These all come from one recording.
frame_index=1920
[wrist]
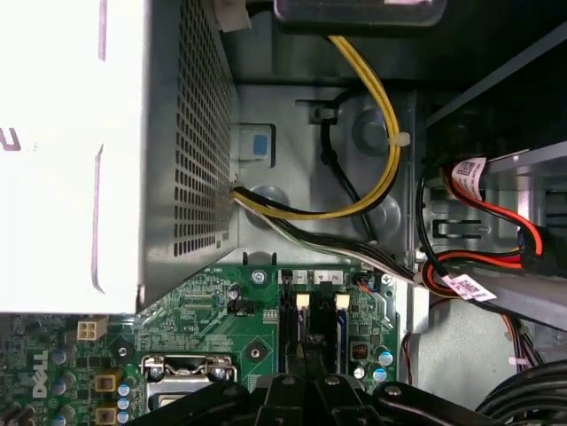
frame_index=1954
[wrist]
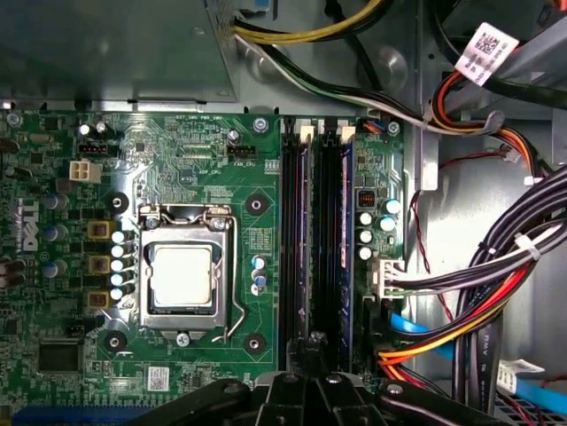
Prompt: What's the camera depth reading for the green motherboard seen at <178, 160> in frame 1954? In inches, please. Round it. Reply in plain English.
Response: The camera depth at the green motherboard seen at <178, 160> in frame 1954 is 8 inches.

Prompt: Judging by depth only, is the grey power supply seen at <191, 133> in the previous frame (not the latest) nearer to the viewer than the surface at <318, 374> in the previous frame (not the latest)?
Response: yes

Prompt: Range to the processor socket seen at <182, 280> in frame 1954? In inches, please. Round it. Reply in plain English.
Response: The estimated depth of the processor socket seen at <182, 280> in frame 1954 from the camera is 7 inches.

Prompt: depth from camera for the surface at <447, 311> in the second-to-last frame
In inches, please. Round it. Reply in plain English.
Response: Measured from the camera, the surface at <447, 311> in the second-to-last frame is 9 inches away.

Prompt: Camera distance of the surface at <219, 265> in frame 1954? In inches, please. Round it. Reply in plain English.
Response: The surface at <219, 265> in frame 1954 has a depth from the camera of 7 inches.

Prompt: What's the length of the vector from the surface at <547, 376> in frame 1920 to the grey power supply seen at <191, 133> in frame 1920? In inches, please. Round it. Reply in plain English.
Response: The surface at <547, 376> in frame 1920 and the grey power supply seen at <191, 133> in frame 1920 sit about 7 inches from each other.

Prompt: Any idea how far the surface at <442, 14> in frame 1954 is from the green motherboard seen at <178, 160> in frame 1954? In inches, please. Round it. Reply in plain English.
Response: The distance of the surface at <442, 14> in frame 1954 from the green motherboard seen at <178, 160> in frame 1954 is about 6 inches.

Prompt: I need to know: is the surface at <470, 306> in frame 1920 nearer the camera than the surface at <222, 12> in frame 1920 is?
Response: no

